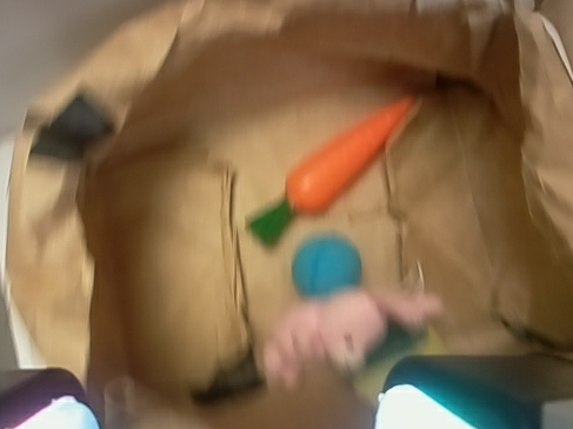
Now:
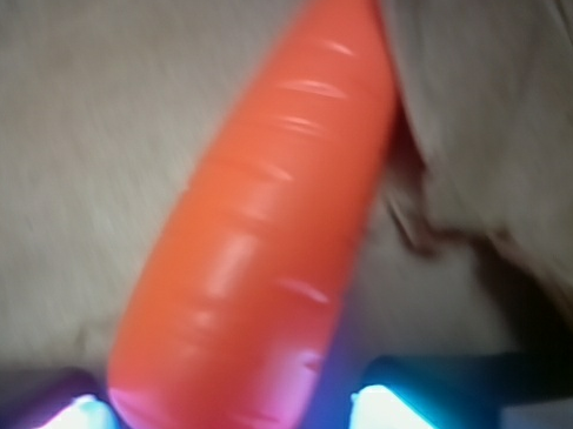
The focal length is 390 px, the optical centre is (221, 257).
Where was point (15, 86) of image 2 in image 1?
[294, 143]
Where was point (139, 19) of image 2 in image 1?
[336, 133]
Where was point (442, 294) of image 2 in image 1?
[399, 236]
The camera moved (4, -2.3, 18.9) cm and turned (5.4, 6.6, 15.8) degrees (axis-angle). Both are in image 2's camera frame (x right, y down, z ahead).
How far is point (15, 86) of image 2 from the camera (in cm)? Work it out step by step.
Same point in image 1: (294, 143)
Lens distortion: too large to triangulate
Depth: about 7.4 cm
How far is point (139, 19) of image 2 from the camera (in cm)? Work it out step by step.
Same point in image 1: (336, 133)
Lens distortion: too large to triangulate
Depth: about 7.4 cm
